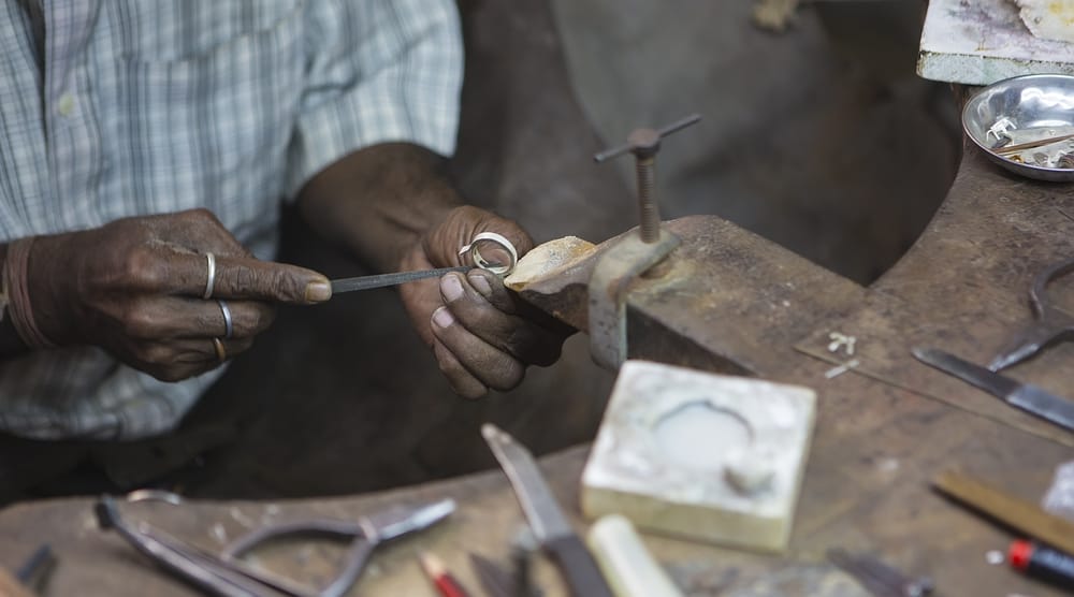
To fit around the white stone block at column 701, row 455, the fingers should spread 9.6 cm.
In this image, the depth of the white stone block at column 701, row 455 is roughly 81.1 cm.
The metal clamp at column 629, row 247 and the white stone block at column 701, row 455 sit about 14.9 cm from each other.
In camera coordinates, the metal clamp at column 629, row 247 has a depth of 91.9 cm.
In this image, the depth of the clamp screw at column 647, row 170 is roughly 87.7 cm.
